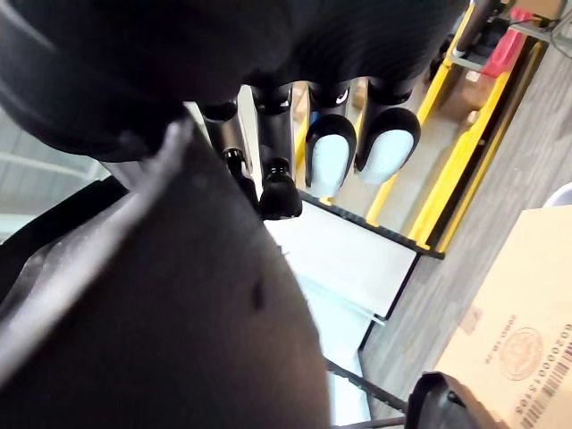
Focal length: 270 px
Q: Is the spot at pixel <149, 238> farther from the camera than the spot at pixel <559, 316>, or is it the other way around?
A: Of the spot at pixel <149, 238> and the spot at pixel <559, 316>, the one with the larger depth is the spot at pixel <559, 316>.
Q: Is the spot at pixel <107, 320> farther from the camera than the spot at pixel <562, 315>, or is it the other way around?
A: Of the spot at pixel <107, 320> and the spot at pixel <562, 315>, the one with the larger depth is the spot at pixel <562, 315>.
Q: The spot at pixel <107, 320> to the spot at pixel <288, 16>, how far? A rough figure will do.
A: The estimated distance from the spot at pixel <288, 16> to the spot at pixel <107, 320> is 69 mm.
Q: How much distance lies between the spot at pixel <559, 316> and the spot at pixel <392, 69>, point to point? A rough figure will do.
A: The Euclidean distance from the spot at pixel <559, 316> to the spot at pixel <392, 69> measures 340 mm.
Q: What's the camera depth reading for the spot at pixel <288, 16>? A rough figure will do.
A: Measured from the camera, the spot at pixel <288, 16> is 52 mm away.
Q: What's the z-distance of the spot at pixel <89, 259> from the camera? A rough figure will do.
A: The camera depth at the spot at pixel <89, 259> is 56 mm.
Q: What distance is the spot at pixel <392, 69> from the camera at? A rough figure will do.
A: From the viewpoint of this photo, the spot at pixel <392, 69> is 69 mm away.
